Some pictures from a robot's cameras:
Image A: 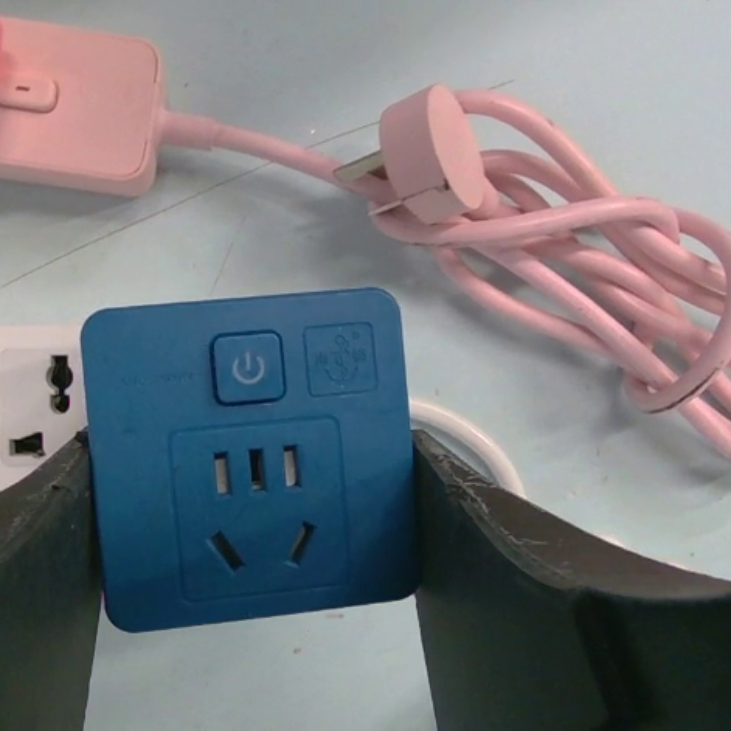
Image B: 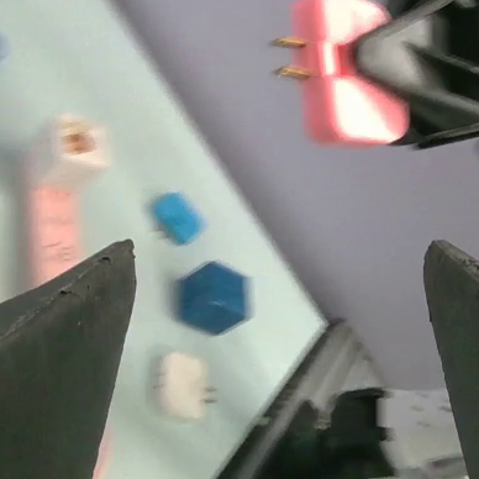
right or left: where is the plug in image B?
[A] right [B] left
A
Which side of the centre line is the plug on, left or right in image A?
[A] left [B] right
A
